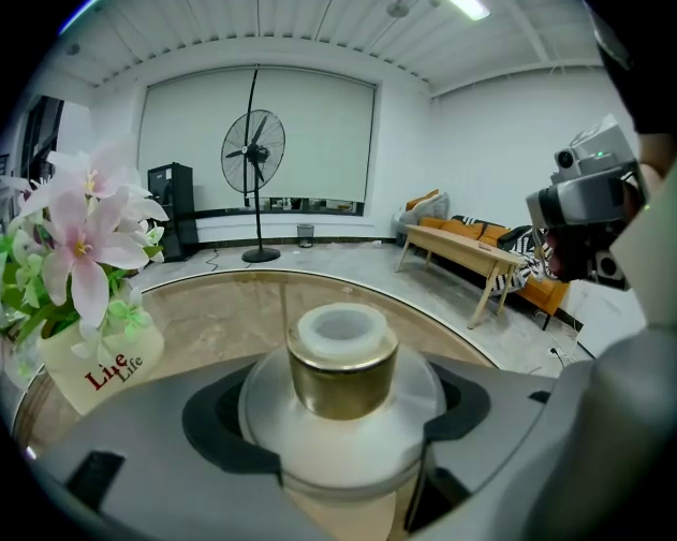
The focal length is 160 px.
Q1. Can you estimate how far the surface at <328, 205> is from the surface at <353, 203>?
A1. That's roughly 1.4 feet.

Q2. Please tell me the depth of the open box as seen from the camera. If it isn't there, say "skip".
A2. skip

